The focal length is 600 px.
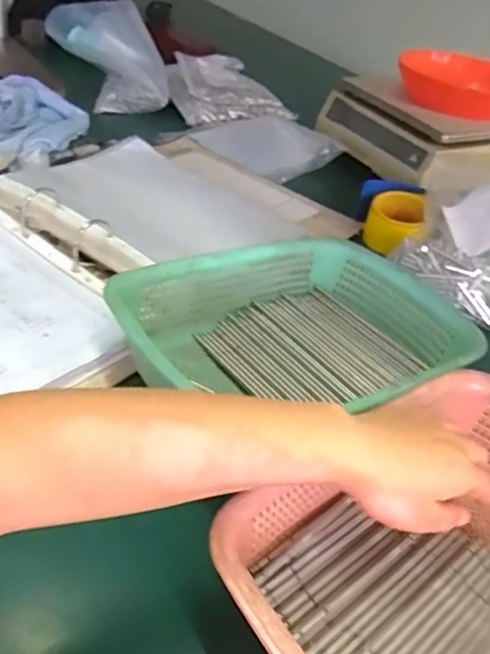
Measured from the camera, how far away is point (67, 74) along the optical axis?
1272 millimetres

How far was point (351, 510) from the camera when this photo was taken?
16.30 inches

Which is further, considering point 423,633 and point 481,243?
point 481,243

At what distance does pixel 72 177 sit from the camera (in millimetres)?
771

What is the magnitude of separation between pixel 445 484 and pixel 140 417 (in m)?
0.188

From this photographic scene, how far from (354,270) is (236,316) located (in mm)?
141

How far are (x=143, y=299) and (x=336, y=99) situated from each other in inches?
24.17

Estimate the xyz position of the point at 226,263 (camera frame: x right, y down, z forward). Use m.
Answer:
(-0.018, -0.060, 0.576)

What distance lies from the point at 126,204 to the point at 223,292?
11.31 inches

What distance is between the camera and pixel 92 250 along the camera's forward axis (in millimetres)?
610

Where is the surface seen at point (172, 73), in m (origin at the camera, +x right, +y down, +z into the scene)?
(-0.120, -0.419, 1.011)

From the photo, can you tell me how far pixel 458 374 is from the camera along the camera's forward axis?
1.567ft

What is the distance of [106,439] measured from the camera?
0.251m

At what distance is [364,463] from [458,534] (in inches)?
5.75

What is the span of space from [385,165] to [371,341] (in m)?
0.453

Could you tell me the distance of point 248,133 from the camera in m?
0.978

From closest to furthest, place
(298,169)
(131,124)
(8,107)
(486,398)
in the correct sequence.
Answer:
(486,398) < (8,107) < (298,169) < (131,124)

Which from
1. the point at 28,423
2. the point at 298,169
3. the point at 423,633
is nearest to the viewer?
the point at 28,423

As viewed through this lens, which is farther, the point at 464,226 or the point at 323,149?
the point at 323,149

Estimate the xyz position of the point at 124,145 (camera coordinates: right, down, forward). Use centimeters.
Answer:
(-16.2, -24.4, 81.4)

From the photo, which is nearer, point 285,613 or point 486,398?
point 285,613

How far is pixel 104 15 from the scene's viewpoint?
2.891 feet

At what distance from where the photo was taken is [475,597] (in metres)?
0.368
